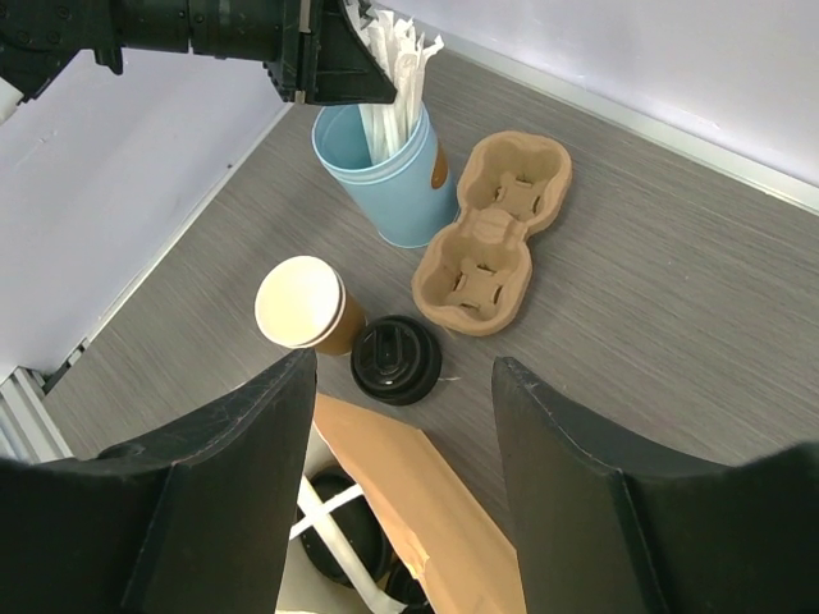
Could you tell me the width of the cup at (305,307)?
10.4 centimeters.
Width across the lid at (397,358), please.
8.8 centimeters.
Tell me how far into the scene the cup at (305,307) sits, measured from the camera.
46.5 centimeters.
